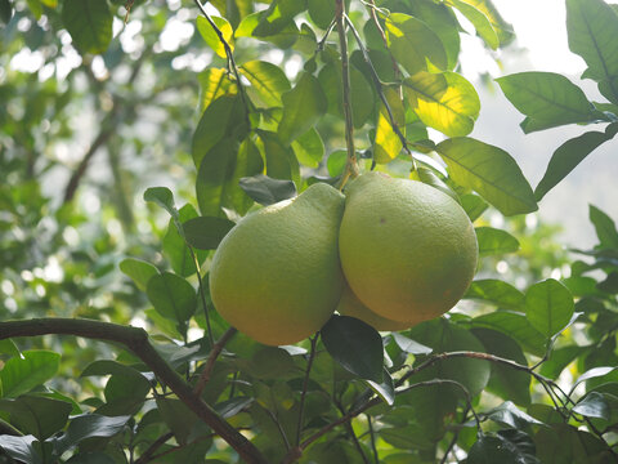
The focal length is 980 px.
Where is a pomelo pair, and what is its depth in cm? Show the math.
Location: (339, 253)
Edge pixels: (210, 284), (475, 237)
Size in pixels = sqrt((475 - 210)**2 + (284 - 237)**2) = 269 px
Actual size ~ 23.7 cm
Depth = focal length * actual size / size in pixels = 980 * 23.7 / 269 = 86.3 cm
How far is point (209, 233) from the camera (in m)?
1.013
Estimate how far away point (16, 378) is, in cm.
106.9
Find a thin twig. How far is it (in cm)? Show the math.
Location: (304, 388)
Edge pixels: (296, 445), (316, 334)
Size in pixels = sqrt((316 - 296)**2 + (445 - 334)**2) = 113 px
Actual size ~ 10.7 cm
Depth = focal length * actual size / size in pixels = 980 * 10.7 / 113 = 92.8 cm
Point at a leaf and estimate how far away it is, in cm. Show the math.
Location: (546, 99)
Edge pixels: (496, 80), (596, 115)
Size in pixels = sqrt((596 - 496)**2 + (115 - 80)**2) = 106 px
Actual size ~ 10.5 cm
Depth = focal length * actual size / size in pixels = 980 * 10.5 / 106 = 97.1 cm
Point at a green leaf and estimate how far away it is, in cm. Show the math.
Location: (488, 174)
Edge pixels: (440, 142), (536, 209)
Size in pixels = sqrt((536 - 440)**2 + (209 - 142)**2) = 117 px
Actual size ~ 11.6 cm
Depth = focal length * actual size / size in pixels = 980 * 11.6 / 117 = 97.2 cm
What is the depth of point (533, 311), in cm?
103.4
